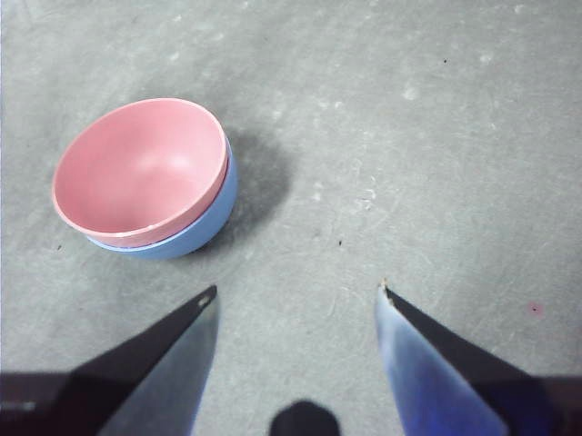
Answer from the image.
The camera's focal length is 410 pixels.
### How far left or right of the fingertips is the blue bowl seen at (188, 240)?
3.4 inches to the left

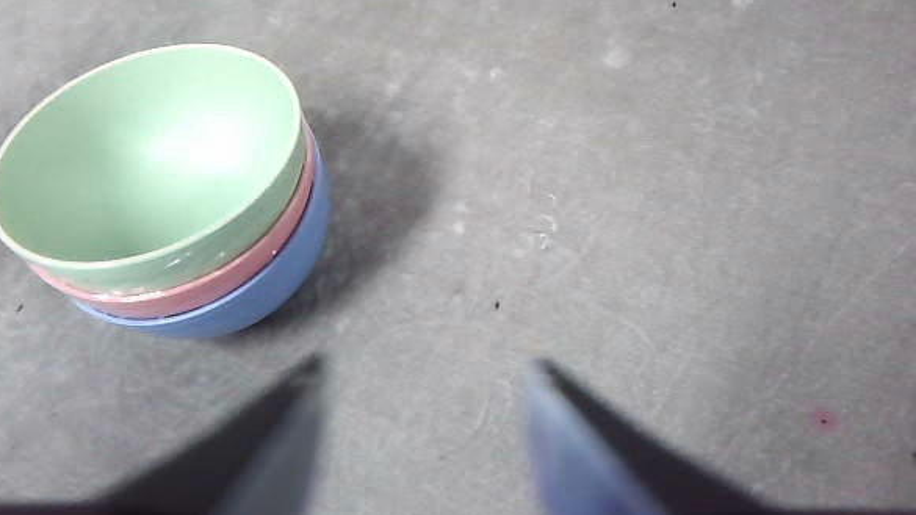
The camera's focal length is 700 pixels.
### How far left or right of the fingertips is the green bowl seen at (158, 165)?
6.2 inches to the left

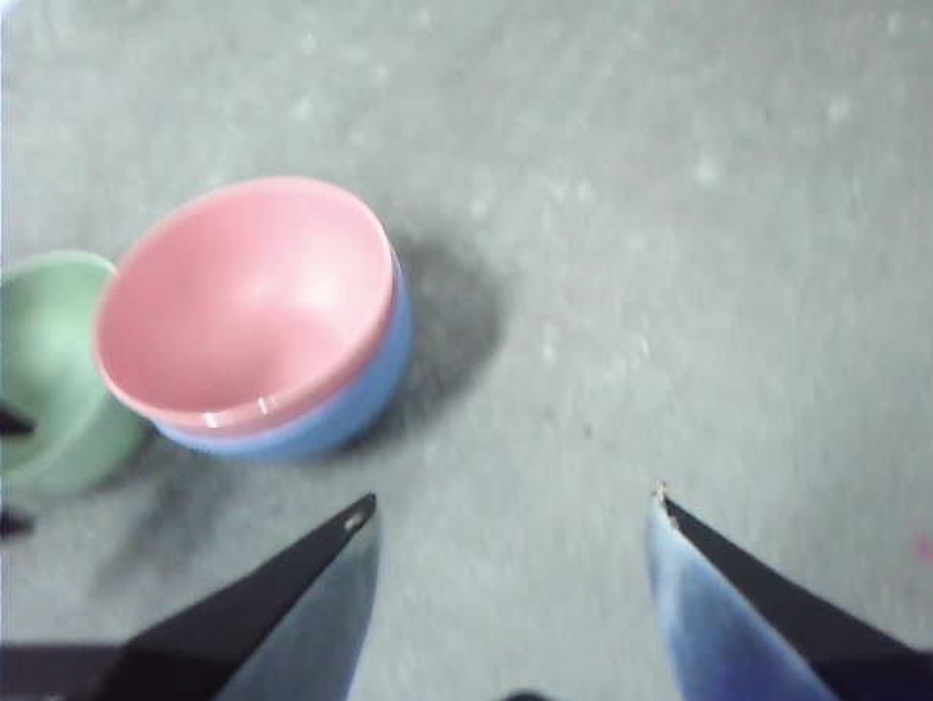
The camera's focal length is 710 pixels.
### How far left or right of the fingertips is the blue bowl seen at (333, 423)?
3.2 inches to the left

